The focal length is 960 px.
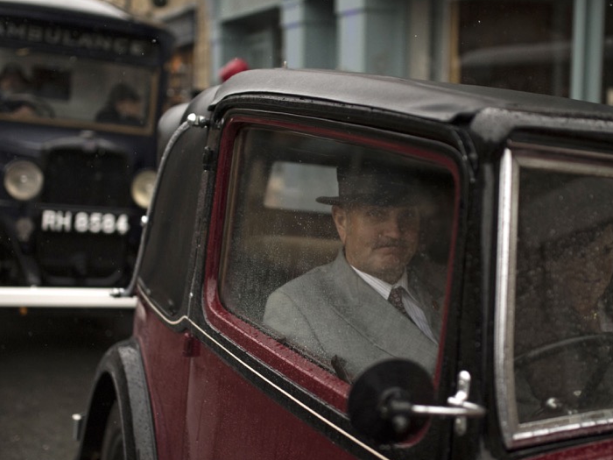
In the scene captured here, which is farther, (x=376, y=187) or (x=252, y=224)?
(x=252, y=224)

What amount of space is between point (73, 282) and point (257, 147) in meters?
4.65

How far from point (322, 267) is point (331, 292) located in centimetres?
7

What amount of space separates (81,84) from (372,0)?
3.78 meters

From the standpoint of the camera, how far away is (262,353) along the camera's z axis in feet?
7.02

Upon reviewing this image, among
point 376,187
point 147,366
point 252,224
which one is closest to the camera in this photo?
point 376,187

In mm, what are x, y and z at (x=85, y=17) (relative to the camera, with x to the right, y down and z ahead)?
(-1697, -1636, 7471)

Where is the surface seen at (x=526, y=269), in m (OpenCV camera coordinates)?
(0.36, 0.07, 1.57)

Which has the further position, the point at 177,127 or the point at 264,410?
the point at 177,127

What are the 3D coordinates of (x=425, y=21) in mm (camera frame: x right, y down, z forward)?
(1241, -2181, 9963)

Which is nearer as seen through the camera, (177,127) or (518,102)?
(518,102)

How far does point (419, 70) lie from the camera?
33.1 feet

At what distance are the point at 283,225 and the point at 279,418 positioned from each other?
19.3 inches

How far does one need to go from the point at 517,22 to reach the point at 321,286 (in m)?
6.96

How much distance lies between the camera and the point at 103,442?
336 cm

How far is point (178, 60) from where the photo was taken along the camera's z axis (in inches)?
653

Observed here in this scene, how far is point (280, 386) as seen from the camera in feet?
6.63

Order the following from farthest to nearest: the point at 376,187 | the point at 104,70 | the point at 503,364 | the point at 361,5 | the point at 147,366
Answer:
the point at 361,5 > the point at 104,70 > the point at 147,366 > the point at 376,187 > the point at 503,364

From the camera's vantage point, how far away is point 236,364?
7.36ft

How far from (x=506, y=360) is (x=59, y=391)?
476 cm

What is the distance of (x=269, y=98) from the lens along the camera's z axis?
2.27 metres

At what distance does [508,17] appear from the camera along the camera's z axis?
8598mm

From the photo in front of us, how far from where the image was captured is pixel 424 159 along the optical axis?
170 centimetres
